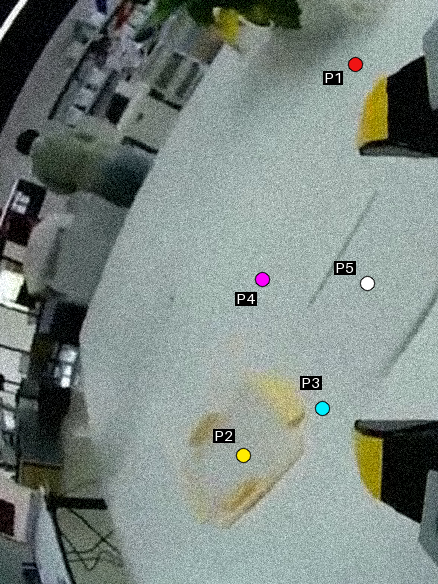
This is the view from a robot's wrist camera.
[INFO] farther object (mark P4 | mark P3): mark P4
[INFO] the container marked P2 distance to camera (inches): 12.3
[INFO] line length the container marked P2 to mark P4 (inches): 8.1
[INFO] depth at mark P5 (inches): 10.2
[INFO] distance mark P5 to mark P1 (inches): 13.0
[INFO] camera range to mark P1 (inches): 13.1
